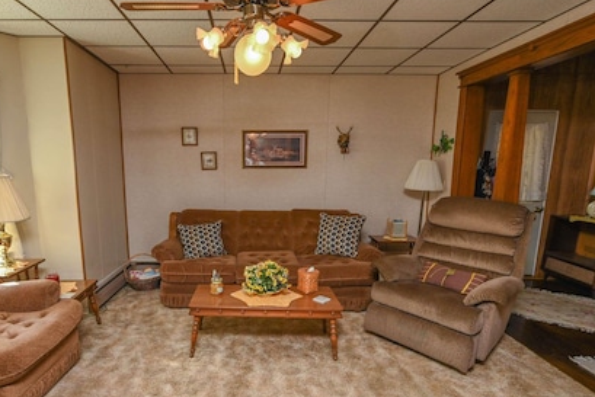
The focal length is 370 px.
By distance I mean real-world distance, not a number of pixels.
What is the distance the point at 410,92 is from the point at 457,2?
2182 millimetres

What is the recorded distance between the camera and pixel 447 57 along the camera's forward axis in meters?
4.23

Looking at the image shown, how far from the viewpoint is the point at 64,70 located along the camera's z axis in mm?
3156

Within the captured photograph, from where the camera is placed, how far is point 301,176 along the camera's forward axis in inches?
191

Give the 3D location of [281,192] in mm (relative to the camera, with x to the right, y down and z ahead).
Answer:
(-248, -49, 4830)

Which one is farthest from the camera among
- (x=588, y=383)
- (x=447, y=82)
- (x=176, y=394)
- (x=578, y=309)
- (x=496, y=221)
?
(x=447, y=82)

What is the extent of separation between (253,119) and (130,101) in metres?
1.55

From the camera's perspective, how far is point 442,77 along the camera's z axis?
193 inches

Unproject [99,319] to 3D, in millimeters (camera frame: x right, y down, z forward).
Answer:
(-1747, 1062, 2914)

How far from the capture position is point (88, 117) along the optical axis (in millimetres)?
3528

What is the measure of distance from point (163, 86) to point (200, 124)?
63cm

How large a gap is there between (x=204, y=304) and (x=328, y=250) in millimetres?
1879

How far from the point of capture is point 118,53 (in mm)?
3622

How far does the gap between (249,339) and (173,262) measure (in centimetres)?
118

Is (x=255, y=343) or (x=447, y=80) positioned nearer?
(x=255, y=343)

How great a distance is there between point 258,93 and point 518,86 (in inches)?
105

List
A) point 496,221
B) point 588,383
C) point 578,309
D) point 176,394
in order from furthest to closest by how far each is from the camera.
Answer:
point 578,309 > point 496,221 > point 588,383 > point 176,394

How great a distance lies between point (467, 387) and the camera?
2390mm

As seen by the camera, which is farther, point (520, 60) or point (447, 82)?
point (447, 82)

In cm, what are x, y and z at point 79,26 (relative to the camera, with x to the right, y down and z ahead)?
(-178, -138, 292)

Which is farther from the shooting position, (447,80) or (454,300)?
(447,80)

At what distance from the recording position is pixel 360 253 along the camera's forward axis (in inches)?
156

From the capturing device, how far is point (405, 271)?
324cm
